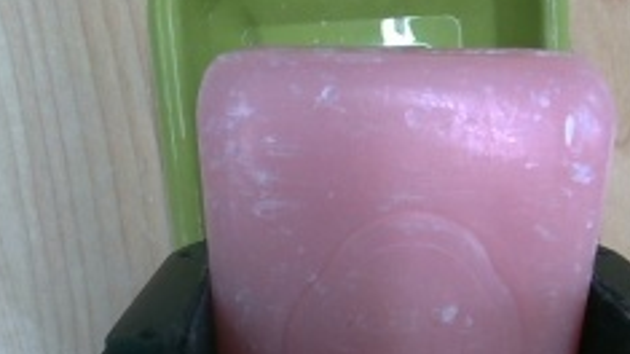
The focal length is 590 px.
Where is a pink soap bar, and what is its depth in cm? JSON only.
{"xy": [406, 162], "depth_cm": 6.4}
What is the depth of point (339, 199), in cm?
6.5
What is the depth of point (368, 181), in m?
0.065
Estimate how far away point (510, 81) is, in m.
0.063
